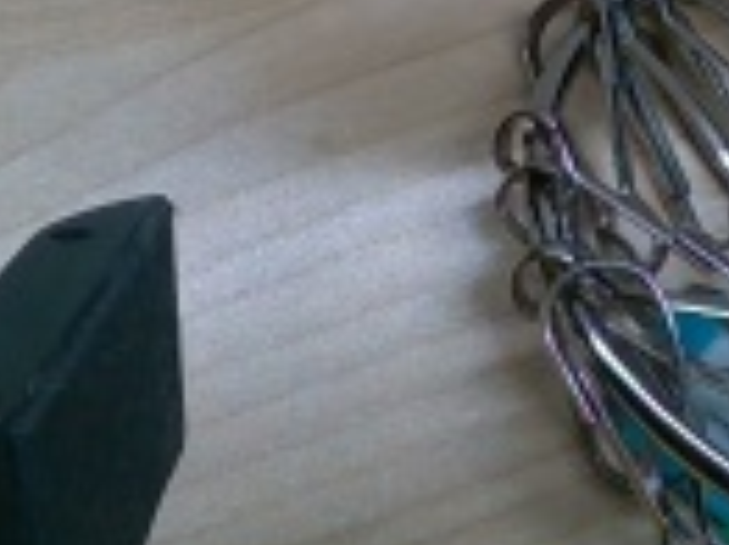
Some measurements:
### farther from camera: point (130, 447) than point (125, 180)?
No.

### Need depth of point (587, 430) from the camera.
13.9 centimeters.

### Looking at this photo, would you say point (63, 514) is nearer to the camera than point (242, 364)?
Yes.

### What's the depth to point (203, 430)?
That's 13.7 centimeters.

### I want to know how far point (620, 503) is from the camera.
Somewhere near 13.7 centimeters.

